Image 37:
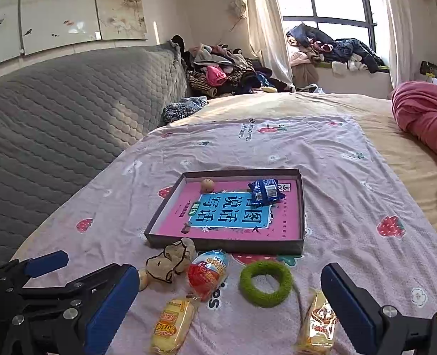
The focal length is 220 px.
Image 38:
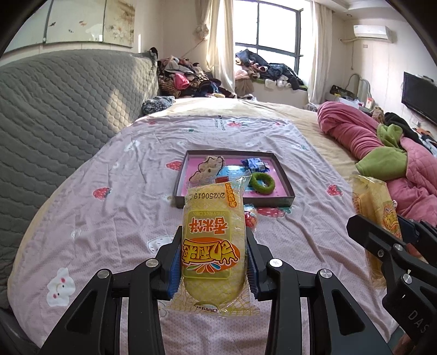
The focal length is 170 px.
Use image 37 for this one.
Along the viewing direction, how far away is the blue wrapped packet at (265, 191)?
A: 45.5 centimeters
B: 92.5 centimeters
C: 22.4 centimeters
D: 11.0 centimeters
A
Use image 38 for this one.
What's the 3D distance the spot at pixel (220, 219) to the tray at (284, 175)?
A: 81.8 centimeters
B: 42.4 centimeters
B
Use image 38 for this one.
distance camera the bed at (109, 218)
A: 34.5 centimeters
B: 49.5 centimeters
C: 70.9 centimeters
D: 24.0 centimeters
A
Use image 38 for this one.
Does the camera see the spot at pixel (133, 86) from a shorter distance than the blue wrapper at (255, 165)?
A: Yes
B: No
B
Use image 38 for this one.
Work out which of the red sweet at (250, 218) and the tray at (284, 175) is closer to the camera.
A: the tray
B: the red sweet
B
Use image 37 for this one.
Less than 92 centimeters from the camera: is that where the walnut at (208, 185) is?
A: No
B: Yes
B
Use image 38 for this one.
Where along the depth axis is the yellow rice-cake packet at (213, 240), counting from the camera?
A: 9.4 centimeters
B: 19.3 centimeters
A
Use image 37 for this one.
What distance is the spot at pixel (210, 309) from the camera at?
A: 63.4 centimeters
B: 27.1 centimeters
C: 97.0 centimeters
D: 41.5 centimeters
B
